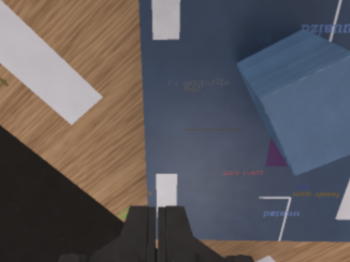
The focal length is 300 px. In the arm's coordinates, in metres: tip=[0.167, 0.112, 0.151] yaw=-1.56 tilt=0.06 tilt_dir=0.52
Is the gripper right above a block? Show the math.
Block: at (309, 100)
Going straight down, the gripper lands at: (162, 112)
Gap right in the picture ≈ 0.060 m
Gap up in the picture ≈ 0.029 m
Picture right, in the arm's axes = (cos(yaw), sin(yaw)) = (cos(-1.56), sin(-1.56)) = (0.011, -1.000)
Picture up, in the arm's axes = (-sin(yaw), cos(yaw)) = (1.000, 0.011)
Move = gap right · picture right + gap up · picture up = 0.060 · (0.011, -1.000) + 0.029 · (1.000, 0.011) = (0.030, -0.060) m
Goal = tip + move = (0.167, 0.112) + (0.030, -0.060) = (0.197, 0.052) m
Length of the move = √(0.030² + (-0.060)²) = 0.067 m
Lined up (within 0.02 m)? 0.067 ≥ 0.02, so no
